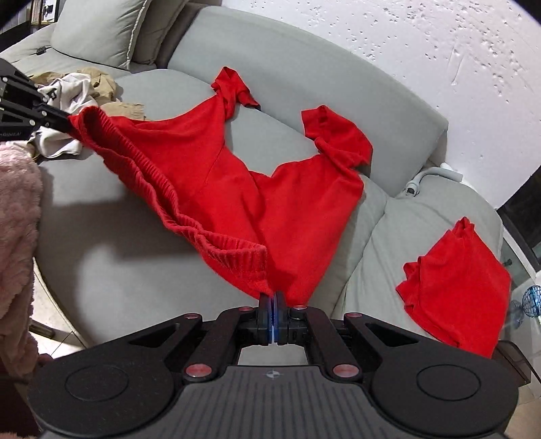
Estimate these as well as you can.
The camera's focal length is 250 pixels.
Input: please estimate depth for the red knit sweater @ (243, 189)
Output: Somewhere near 38.9 cm.
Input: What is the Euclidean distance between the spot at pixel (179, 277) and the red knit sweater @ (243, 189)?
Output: Somewhere around 17.3 cm.
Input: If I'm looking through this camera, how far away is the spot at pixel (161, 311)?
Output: That's 25.2 cm.
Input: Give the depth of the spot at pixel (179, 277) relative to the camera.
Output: 28.2 cm or so.
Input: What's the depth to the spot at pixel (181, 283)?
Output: Somewhere near 27.9 cm.
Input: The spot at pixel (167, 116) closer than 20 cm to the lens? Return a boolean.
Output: false
